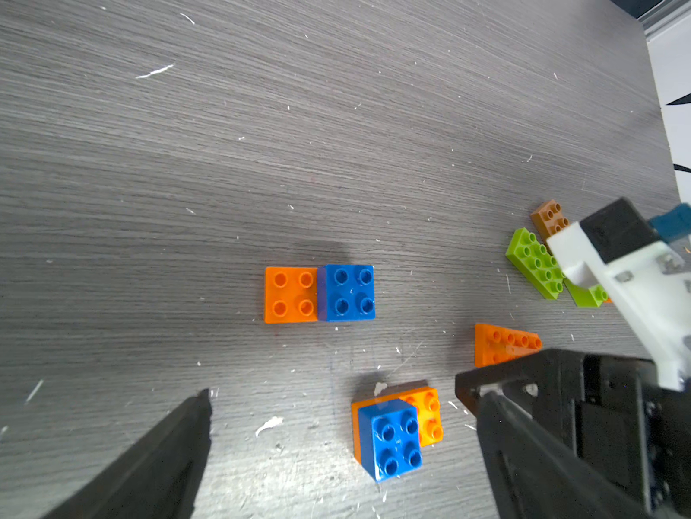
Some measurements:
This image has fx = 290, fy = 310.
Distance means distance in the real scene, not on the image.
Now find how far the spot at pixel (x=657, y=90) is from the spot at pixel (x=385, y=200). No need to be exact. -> Roughly 67cm in a straight line.
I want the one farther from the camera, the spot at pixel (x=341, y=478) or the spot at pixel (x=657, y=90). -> The spot at pixel (x=657, y=90) is the more distant one.
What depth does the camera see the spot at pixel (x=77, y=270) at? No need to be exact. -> The camera is 15cm from the spot at pixel (x=77, y=270).
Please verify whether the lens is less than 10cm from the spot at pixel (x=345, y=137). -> no
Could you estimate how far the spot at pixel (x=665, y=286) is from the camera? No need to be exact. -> It's roughly 15cm from the lens.
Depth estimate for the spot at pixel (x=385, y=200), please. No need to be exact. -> Its depth is about 23cm.
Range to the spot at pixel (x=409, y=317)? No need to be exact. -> The camera is 23cm from the spot at pixel (x=409, y=317).
